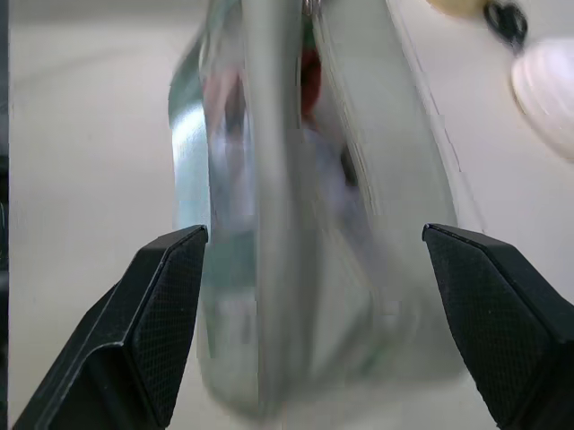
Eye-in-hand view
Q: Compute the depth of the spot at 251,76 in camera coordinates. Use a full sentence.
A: In camera coordinates, the spot at 251,76 has a depth of 12.2 centimeters.
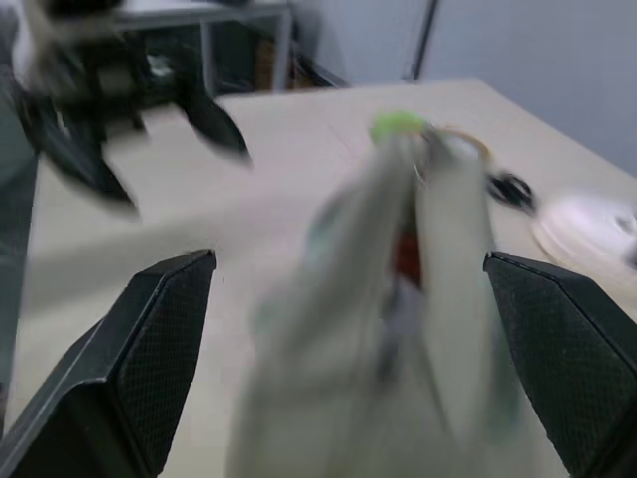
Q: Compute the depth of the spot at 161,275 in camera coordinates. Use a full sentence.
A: In camera coordinates, the spot at 161,275 has a depth of 7.5 centimeters.
